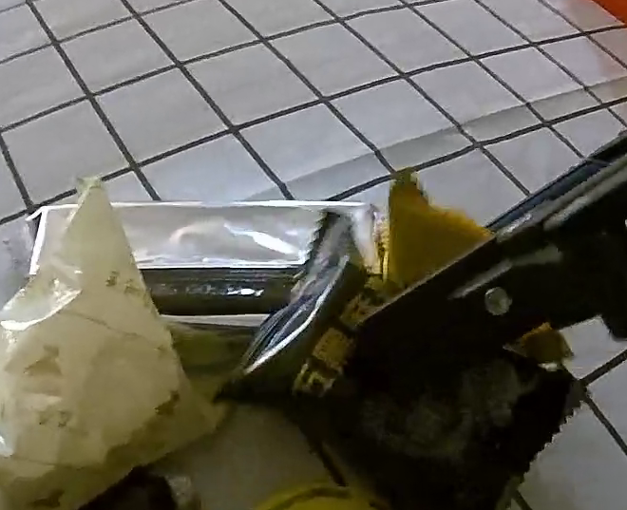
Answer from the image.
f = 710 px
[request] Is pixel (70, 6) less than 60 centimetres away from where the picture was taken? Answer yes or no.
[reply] Yes
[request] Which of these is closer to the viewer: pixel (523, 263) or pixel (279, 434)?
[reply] pixel (523, 263)
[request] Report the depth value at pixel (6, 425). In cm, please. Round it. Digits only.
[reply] 12
